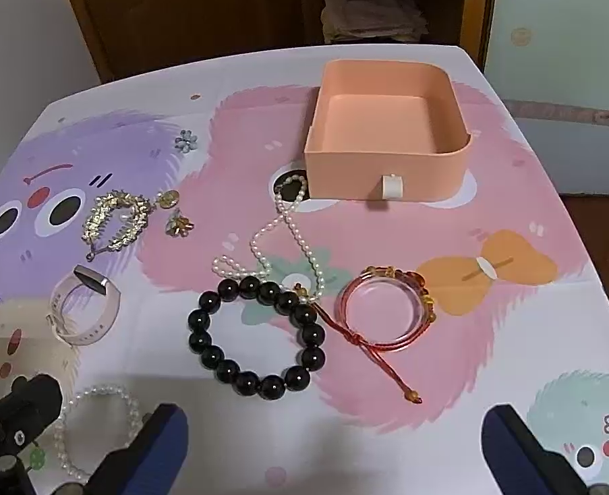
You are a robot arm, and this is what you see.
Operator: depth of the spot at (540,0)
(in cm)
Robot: 71.0 centimeters
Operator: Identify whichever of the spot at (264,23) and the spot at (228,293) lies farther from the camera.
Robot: the spot at (264,23)
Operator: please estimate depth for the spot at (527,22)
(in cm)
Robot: 76.4 centimeters
